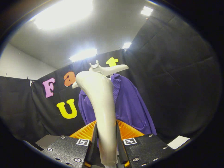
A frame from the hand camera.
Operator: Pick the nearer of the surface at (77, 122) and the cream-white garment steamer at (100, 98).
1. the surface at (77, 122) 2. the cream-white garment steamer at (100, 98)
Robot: 2
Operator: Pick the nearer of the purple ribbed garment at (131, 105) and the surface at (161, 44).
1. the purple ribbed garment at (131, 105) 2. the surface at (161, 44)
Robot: 1
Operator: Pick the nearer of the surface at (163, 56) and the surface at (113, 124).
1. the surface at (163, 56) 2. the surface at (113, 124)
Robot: 2
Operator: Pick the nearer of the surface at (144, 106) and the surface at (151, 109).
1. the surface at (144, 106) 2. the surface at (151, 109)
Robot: 1
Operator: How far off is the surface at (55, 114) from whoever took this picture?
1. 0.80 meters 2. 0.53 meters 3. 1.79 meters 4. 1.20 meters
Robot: 1
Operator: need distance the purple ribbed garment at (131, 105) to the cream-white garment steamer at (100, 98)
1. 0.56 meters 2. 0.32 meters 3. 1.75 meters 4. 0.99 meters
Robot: 2
